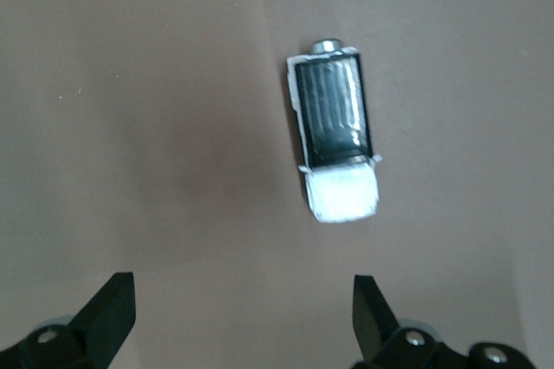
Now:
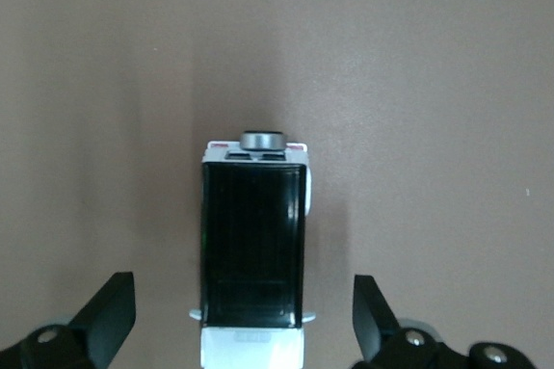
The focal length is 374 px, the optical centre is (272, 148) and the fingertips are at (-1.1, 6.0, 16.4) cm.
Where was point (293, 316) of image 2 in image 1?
[366, 153]
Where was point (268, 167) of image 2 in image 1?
[333, 58]
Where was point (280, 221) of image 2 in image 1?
[348, 93]
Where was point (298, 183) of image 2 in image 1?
[355, 65]
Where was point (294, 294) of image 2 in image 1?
[365, 139]
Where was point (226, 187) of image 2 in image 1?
[311, 77]
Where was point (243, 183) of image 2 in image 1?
[319, 73]
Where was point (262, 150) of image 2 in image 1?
[326, 53]
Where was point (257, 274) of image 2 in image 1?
[340, 128]
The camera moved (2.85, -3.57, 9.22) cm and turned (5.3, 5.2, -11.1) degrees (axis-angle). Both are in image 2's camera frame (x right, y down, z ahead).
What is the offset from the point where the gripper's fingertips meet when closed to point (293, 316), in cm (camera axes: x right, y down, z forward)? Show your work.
Same point in image 1: (366, 153)
Lens distortion: small
Corrected for the turn = (366, 153) rotated by (-5.3, -5.2, 11.1) degrees = (325, 202)
Parallax in y = 202 − 316 = -114 px
Pixels from centre = 202 − 148 = 54 px
Depth = (focal length × move down − pixels from centre × move ahead) / parallax = (374 × (-3.57) − 54 × 9.22) / (-114) = (-1335.18 − 497.88) / (-114) = -1833.06 / (-114) = 16.1 cm
Right of the camera = (x − centre x) × depth / focal length = (293 − 272) × 16.1 / 374 = 0.9 cm
Down from the camera = (y − centre y) × depth / focal length = (316 − 148) × 16.1 / 374 = 7.2 cm
From the fingertips = (right, down, depth) − fingertips = (0.9, 7.2, 16.1) − (-1.1, 6.0, 16.4) = (2.0, 1.2, -0.3) cm
Would closing now pinch that exact spot? maybe
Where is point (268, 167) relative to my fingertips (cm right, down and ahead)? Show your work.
Same point in image 1: (333, 58)
Lens distortion: small
Corrected for the turn = (333, 58) rotated by (-5.3, -5.2, 11.1) degrees = (310, 104)
Parallax in y = 104 − 167 = -63 px
Pixels from centre = 104 − 148 = -44 px
Depth = (focal length × move down − pixels from centre × move ahead) / parallax = (374 × (-3.57) − (-44) × 9.22) / (-63) = (-1335.18 − (-405.68)) / (-63) = -929.5 / (-63) = 14.8 cm
Right of the camera = (x − centre x) × depth / focal length = (268 − 272) × 14.8 / 374 = -0.2 cm
Down from the camera = (y − centre y) × depth / focal length = (167 − 148) × 14.8 / 374 = 0.8 cm
From the fingertips = (right, down, depth) − fingertips = (-0.2, 0.8, 14.8) − (-1.1, 6.0, 16.4) = (0.9, -5.2, -1.6) cm
Would closing now pinch that exact spot? no
